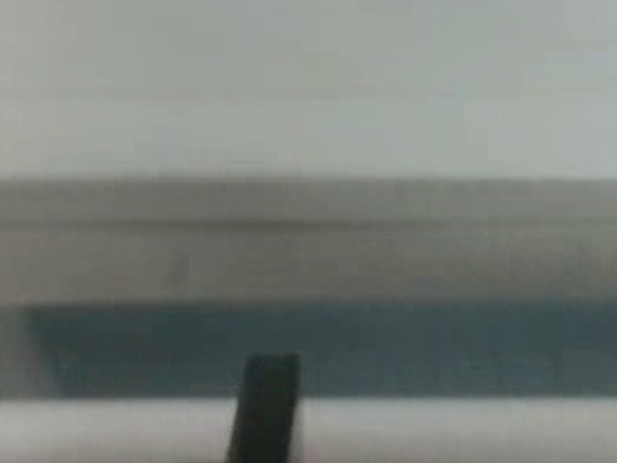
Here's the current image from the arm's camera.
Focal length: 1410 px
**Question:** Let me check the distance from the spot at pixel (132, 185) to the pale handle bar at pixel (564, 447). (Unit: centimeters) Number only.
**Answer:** 10.4

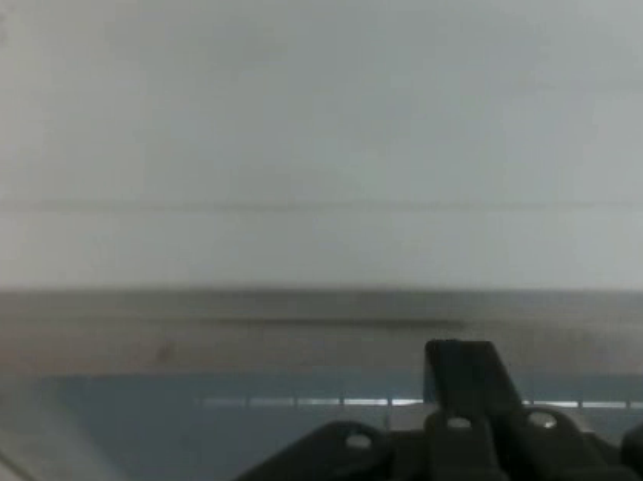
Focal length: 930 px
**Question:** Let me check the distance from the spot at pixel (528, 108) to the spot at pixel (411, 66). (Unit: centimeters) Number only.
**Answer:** 3.2

